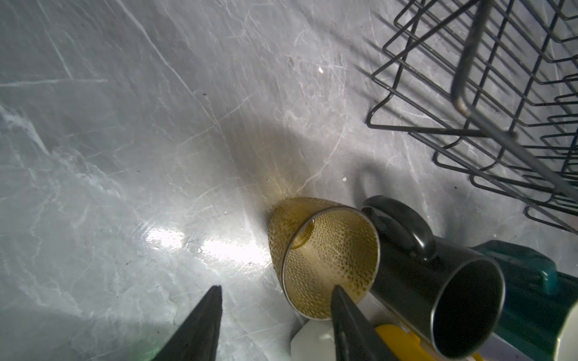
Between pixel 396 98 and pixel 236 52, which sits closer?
pixel 236 52

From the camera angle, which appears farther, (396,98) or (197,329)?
(396,98)

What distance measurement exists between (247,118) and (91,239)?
6.04 inches

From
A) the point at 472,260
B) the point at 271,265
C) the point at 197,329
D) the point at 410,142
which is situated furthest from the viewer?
the point at 410,142

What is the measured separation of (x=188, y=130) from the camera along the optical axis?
167 millimetres

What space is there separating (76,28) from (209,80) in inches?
3.47

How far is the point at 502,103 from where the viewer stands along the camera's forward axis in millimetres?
263

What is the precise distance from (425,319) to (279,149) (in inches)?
6.50

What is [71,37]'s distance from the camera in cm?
13.8

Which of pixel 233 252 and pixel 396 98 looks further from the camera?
pixel 396 98

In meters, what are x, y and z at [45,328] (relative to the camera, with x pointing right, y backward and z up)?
(-0.182, -0.157, -0.107)

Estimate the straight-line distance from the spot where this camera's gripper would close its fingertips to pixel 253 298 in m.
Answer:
0.128

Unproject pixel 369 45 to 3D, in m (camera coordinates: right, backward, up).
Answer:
(0.093, -0.202, 0.129)

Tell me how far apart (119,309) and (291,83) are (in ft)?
0.778

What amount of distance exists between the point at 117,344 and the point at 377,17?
37.1cm

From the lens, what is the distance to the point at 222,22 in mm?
162

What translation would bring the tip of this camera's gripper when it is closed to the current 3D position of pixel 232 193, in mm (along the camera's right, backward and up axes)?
(-40, -90, 42)

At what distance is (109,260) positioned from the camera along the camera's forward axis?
0.536 feet

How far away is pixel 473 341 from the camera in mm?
162

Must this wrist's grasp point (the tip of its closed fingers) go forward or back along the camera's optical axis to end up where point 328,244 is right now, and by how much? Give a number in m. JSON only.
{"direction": "forward", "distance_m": 0.091}

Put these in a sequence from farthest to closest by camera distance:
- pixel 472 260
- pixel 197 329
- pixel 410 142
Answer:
1. pixel 410 142
2. pixel 472 260
3. pixel 197 329

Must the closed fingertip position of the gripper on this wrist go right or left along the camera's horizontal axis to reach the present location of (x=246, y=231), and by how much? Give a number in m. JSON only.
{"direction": "left", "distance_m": 0.029}

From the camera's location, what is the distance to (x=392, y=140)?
0.743ft

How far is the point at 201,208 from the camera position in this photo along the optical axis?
178 mm

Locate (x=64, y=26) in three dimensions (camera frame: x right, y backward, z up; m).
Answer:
(-0.144, -0.136, 0.100)

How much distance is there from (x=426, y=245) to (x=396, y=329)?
6.45 inches

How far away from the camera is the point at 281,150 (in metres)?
0.191
